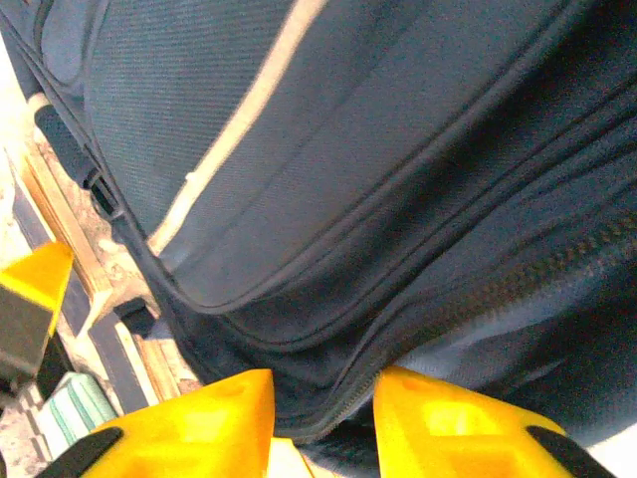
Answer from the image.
Q1. How far apart are the fingertips and the bag @ (348,188)?
A1. 57 millimeters

